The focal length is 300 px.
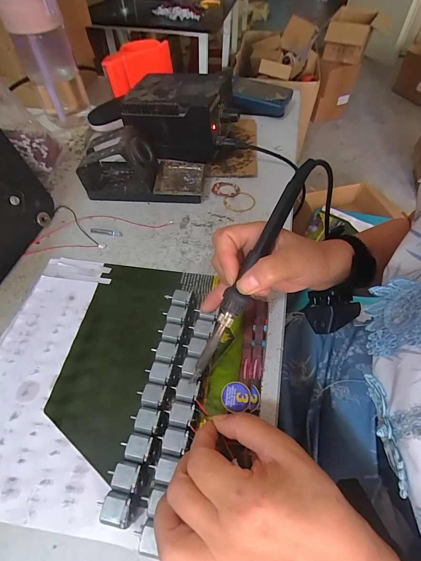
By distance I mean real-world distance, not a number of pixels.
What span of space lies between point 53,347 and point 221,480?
0.673 ft

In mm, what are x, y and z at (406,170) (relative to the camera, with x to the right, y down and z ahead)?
(1099, -618, 1657)

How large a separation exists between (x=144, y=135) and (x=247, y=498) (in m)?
0.441

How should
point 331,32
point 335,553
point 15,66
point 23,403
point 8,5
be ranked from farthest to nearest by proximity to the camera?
1. point 331,32
2. point 15,66
3. point 8,5
4. point 23,403
5. point 335,553

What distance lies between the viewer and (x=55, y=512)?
0.715 ft

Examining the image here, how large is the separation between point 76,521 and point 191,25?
4.635 feet

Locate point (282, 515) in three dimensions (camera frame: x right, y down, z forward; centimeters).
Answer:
(4.0, 12.9, 16.2)

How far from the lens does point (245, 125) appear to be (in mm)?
515

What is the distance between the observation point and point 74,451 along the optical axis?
0.240 metres

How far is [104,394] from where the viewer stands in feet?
0.869

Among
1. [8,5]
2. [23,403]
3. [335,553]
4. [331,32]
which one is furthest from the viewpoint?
[331,32]

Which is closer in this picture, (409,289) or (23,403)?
(409,289)

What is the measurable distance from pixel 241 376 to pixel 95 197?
0.316 meters

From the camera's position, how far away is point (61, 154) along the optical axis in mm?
482

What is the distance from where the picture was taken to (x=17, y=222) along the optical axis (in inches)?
13.92

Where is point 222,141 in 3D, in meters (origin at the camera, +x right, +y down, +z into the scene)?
(0.017, -0.202, 0.429)

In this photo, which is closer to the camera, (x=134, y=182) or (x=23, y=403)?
(x=23, y=403)

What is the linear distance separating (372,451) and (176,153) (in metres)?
0.447

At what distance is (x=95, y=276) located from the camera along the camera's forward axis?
340mm

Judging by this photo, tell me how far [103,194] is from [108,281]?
0.152m

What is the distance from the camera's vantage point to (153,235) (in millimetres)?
381

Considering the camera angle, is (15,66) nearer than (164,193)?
No

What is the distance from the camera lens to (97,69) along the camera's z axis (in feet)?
1.977
